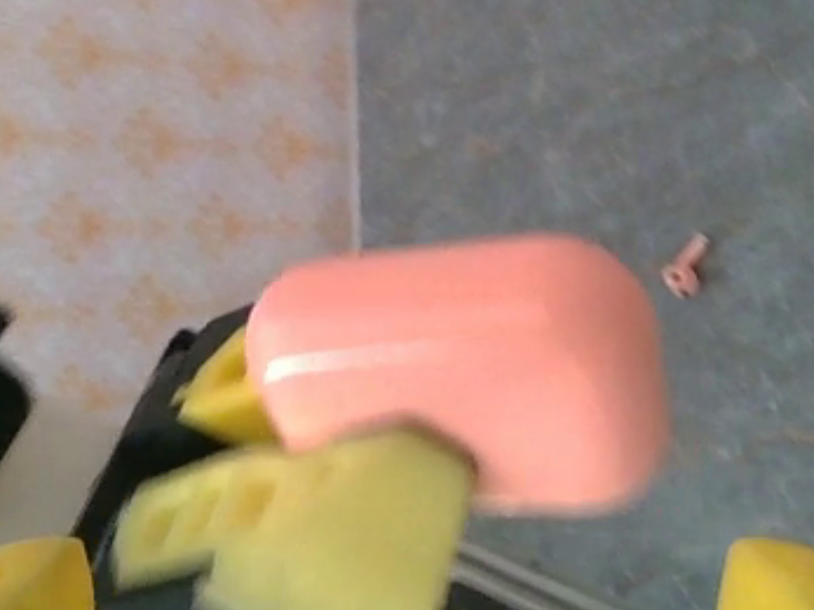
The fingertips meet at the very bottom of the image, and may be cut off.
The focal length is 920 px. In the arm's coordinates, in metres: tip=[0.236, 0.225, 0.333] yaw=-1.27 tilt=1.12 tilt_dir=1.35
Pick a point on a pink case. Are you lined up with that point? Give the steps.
Pink case: pixel (465, 362)
Spot straight below the gripper: right of the picture
Gap right in the picture ≈ -0.018 m
Gap up in the picture ≈ 0.018 m
Picture right, in the arm's axes = (cos(yaw), sin(yaw)) = (cos(-1.27), sin(-1.27)) = (0.296, -0.955)
Picture up, in the arm's axes = (-sin(yaw), cos(yaw)) = (0.955, 0.296)
Move = gap right × picture right + gap up × picture up = -0.018 × (0.296, -0.955) + 0.018 × (0.955, 0.296) = (0.012, 0.023) m
Target = tip + move = (0.236, 0.225) + (0.012, 0.023) = (0.248, 0.248) m
Length of the move = √(0.012² + 0.023²) = 0.026 m
Lined up (within 0.02 m)? 0.026 ≥ 0.02, so no
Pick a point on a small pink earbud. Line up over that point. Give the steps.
Small pink earbud: pixel (688, 266)
Spot straight below the gripper: right of the picture
Gap right in the picture ≈ -0.252 m
Gap up in the picture ≈ 0.024 m
Picture right, in the arm's axes = (cos(yaw), sin(yaw)) = (cos(-1.27), sin(-1.27)) = (0.296, -0.955)
Picture up, in the arm's axes = (-sin(yaw), cos(yaw)) = (0.955, 0.296)
Move = gap right × picture right + gap up × picture up = -0.252 × (0.296, -0.955) + 0.024 × (0.955, 0.296) = (-0.052, 0.248) m
Target = tip + move = (0.236, 0.225) + (-0.052, 0.248) = (0.184, 0.473) m
Length of the move = √((-0.052)² + 0.248²) = 0.253 m
Already lined up (within 0.02 m)? 0.253 ≥ 0.02, so no
